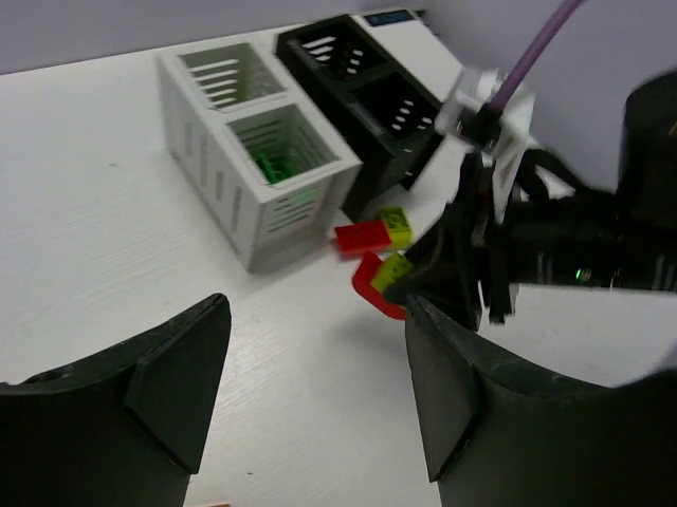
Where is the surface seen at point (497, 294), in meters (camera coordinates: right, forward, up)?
(0.106, 0.264, -0.023)

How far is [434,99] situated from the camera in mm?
447

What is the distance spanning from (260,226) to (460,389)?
323 mm

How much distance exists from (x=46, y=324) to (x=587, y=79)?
2.532 ft

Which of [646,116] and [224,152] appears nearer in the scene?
[646,116]

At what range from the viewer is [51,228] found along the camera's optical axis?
0.413 m

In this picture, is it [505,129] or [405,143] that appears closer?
[505,129]

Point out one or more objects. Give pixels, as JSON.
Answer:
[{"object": "black container", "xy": [365, 100]}]

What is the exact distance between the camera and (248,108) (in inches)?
14.76

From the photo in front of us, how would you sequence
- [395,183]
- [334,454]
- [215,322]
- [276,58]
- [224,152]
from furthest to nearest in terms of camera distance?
[395,183] → [276,58] → [334,454] → [224,152] → [215,322]

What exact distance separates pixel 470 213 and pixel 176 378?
0.188 metres

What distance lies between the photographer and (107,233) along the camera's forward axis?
425 millimetres

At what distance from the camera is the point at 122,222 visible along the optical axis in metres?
0.435

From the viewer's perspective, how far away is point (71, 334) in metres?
0.373

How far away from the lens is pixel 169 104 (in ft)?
1.352

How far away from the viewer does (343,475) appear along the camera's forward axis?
37.6 cm

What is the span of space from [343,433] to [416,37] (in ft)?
2.188

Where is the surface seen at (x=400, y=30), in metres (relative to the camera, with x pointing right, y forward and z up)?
(0.123, 0.729, 0.403)
